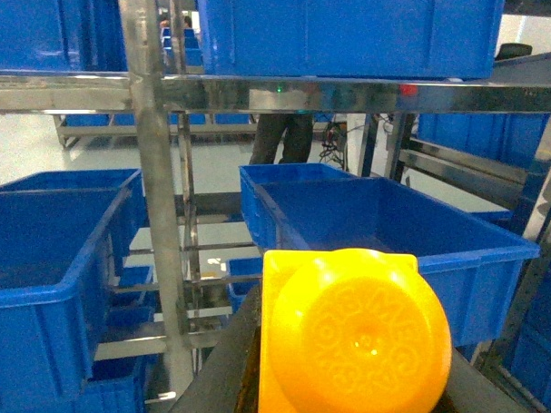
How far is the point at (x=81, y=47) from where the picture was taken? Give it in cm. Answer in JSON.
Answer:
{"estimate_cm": 51}
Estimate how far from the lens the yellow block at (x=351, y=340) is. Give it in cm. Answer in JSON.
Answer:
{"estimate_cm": 6}
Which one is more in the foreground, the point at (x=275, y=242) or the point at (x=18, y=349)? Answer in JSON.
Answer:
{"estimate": "point at (x=18, y=349)"}
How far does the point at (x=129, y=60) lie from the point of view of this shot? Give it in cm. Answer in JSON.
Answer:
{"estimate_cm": 42}
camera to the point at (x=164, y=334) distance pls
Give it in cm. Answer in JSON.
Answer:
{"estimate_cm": 59}
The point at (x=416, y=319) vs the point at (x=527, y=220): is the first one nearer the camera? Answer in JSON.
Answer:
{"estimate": true}
